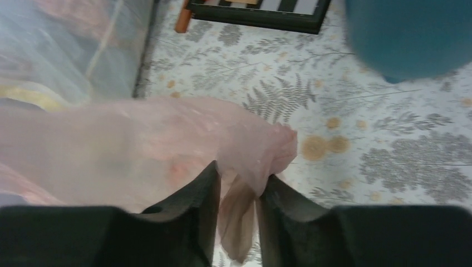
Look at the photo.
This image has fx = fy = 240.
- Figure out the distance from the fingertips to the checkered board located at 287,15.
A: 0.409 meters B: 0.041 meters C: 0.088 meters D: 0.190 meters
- A
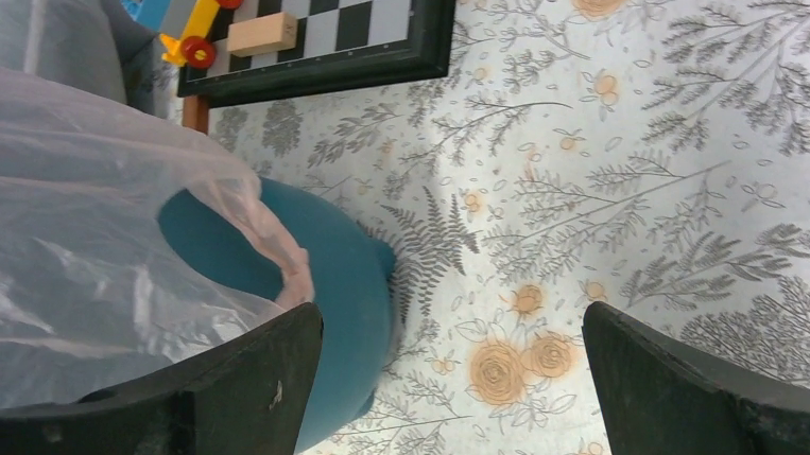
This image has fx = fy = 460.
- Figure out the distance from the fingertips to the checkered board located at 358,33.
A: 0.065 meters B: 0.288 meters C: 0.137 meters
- B
